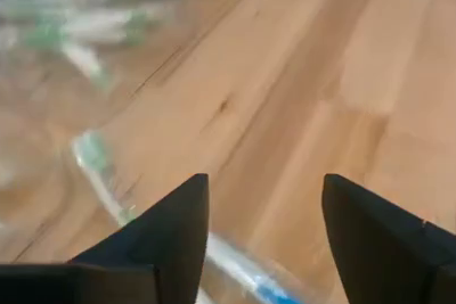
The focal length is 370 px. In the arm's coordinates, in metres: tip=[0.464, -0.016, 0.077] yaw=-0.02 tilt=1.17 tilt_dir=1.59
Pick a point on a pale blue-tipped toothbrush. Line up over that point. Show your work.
Pale blue-tipped toothbrush: pixel (259, 281)
Where the gripper would land: (281, 300)
Gap right in the image ~ -0.009 m
Gap up in the image ~ 0.009 m
Image right, in the arm's axes = (cos(yaw), sin(yaw)) = (cos(-0.02), sin(-0.02)) = (1.000, -0.020)
Image up, in the arm's axes = (-sin(yaw), cos(yaw)) = (0.020, 1.000)
Move = gap right * image right + gap up * image up = -0.009 * (1.000, -0.020) + 0.009 * (0.020, 1.000) = (-0.009, 0.009) m
Goal = tip + move = (0.464, -0.016) + (-0.009, 0.009) = (0.455, -0.007) m
Length of the move = sqrt((-0.009)**2 + 0.009**2) = 0.013 m
Lined up before moving (within 0.02 m)? 0.013 < 0.02, so yes
